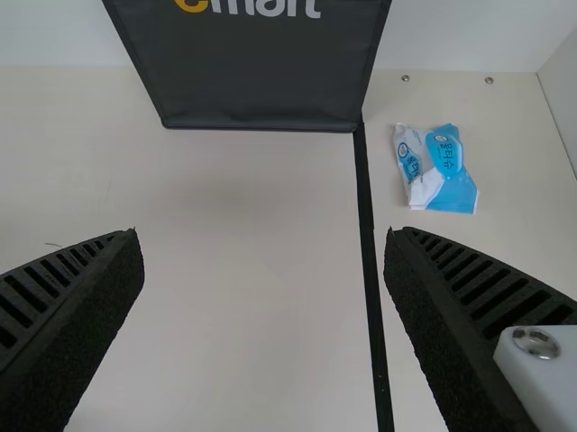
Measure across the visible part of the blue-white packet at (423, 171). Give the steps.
Physical size ≈ 7.8 cm
Opposite edges: (402, 177), (462, 161)
Apparent size = √((462 - 402)² + (177 - 161)²) = 62 px
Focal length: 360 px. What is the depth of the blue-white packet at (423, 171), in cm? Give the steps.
Depth = focal length · physical size / apparent size = 360 · 7.8 / 62 = 45.3 cm
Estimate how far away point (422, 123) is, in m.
0.55
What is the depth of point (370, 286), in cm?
43.9
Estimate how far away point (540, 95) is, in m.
0.58
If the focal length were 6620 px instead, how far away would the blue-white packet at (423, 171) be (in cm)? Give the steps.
Depth = focal length · physical size / apparent size = 6620 · 7.8 / 62 = 832.8 cm
